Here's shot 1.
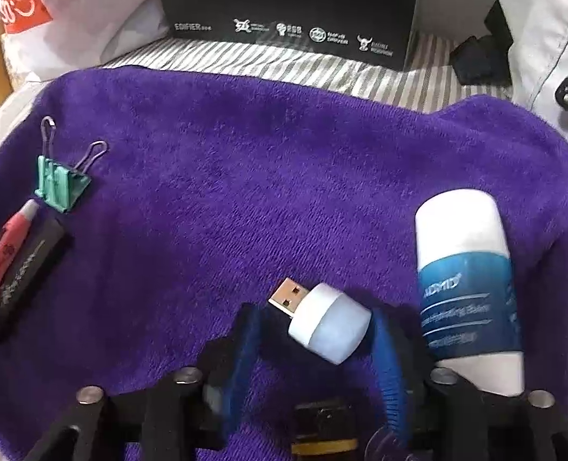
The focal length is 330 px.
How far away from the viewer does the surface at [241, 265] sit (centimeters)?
about 14.1 centimetres
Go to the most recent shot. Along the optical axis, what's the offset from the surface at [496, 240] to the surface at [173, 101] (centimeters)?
about 7.4 centimetres
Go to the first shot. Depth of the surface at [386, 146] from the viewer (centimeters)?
about 14.0 centimetres
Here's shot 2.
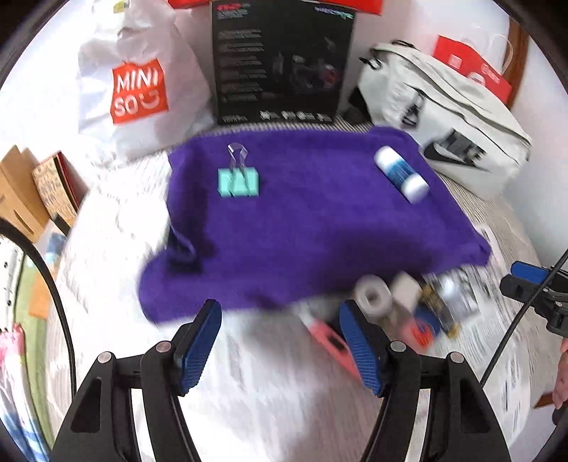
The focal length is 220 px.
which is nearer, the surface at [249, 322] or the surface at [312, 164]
the surface at [249, 322]
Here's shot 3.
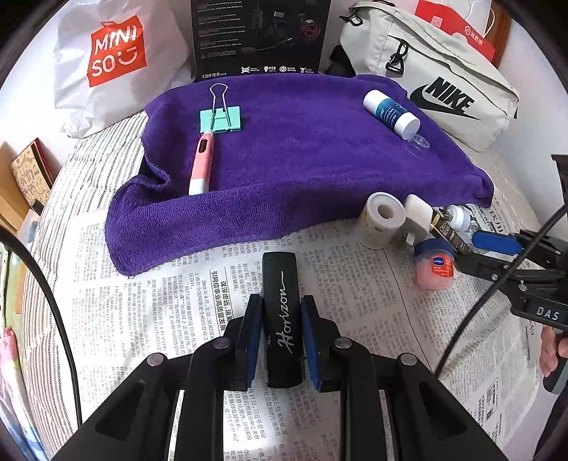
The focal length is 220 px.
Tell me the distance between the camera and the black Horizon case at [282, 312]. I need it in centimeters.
about 11.2 centimetres
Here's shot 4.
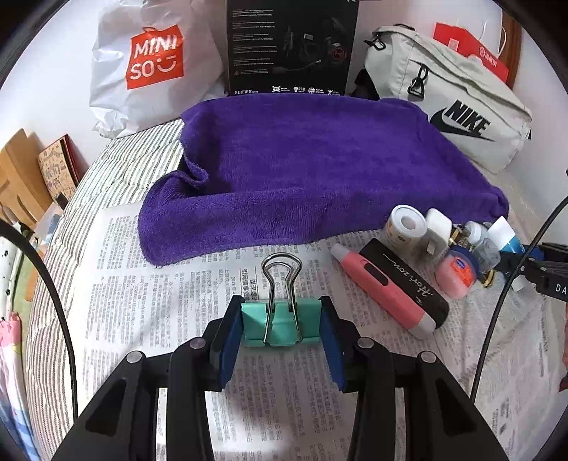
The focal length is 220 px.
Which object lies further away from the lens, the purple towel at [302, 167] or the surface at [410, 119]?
the surface at [410, 119]
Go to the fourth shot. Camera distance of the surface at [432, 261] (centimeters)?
about 14.7 centimetres
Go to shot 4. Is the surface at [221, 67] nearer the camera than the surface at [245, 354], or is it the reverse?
the surface at [245, 354]
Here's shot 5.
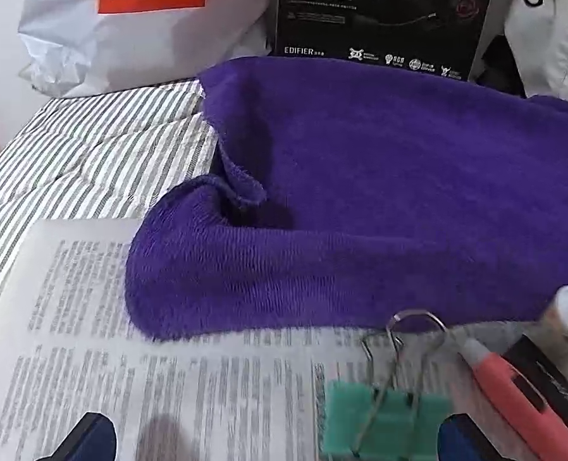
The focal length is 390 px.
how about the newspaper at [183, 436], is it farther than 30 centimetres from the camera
no
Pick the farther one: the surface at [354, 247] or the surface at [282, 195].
the surface at [282, 195]
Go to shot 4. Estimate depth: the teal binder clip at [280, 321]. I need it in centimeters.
about 10.6 centimetres
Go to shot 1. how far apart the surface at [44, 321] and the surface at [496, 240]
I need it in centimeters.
about 20.7 centimetres
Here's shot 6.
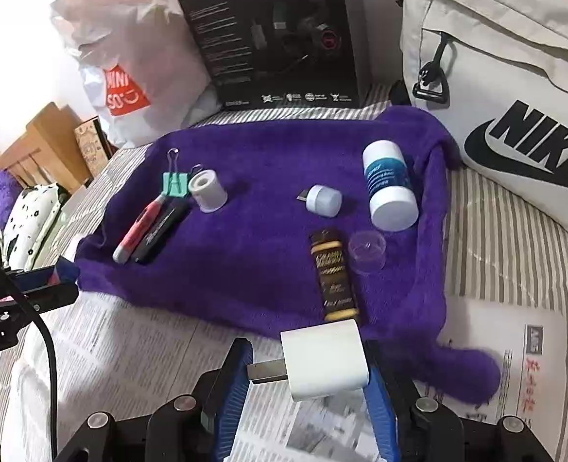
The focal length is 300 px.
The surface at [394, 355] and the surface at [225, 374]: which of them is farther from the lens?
the surface at [394, 355]
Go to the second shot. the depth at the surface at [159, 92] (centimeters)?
about 18.8 centimetres
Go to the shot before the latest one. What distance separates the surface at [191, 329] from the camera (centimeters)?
about 14.2 centimetres
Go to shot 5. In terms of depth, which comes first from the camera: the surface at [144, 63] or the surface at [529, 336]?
the surface at [529, 336]
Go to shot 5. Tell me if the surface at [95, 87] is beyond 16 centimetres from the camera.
yes
